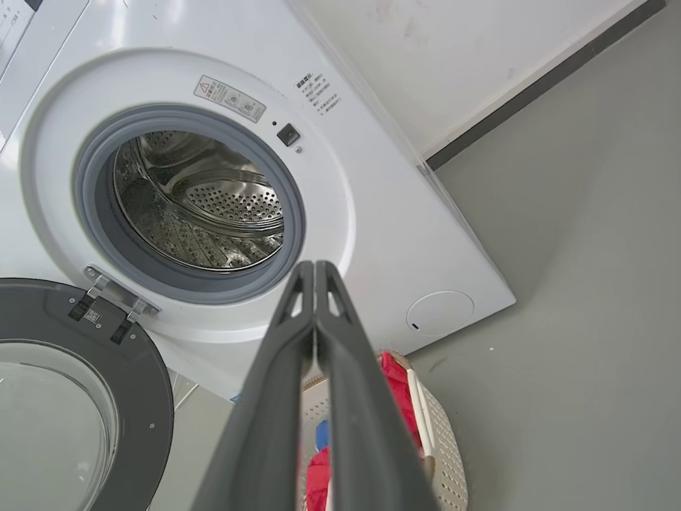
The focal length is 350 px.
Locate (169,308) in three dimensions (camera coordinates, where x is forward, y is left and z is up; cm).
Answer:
(61.9, 31.3, -9.6)

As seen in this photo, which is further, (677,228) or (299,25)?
(677,228)

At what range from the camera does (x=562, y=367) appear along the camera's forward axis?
0.54 metres

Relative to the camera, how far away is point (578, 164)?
75.2 centimetres

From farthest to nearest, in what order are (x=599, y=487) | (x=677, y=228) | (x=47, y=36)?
(x=677, y=228)
(x=599, y=487)
(x=47, y=36)

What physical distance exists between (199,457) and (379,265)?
838mm

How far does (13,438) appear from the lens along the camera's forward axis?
17.13 inches

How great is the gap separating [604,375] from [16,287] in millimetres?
838

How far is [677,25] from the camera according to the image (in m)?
0.80

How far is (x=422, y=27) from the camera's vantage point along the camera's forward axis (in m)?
0.87

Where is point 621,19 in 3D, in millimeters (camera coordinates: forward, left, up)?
(882, -691, 580)

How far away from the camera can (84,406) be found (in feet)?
1.64

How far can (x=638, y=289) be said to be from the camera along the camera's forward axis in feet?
1.76

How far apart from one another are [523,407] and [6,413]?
28.87 inches

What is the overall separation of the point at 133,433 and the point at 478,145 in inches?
42.13

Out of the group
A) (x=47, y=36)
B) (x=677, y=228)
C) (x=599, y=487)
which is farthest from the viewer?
(x=677, y=228)

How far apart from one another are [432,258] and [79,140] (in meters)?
0.52

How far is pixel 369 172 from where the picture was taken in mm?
454

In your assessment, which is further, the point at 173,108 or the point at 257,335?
the point at 257,335

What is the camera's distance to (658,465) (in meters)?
0.41

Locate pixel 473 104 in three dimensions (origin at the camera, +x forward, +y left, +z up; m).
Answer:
(0.994, -0.363, 0.416)

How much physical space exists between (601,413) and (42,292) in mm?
801
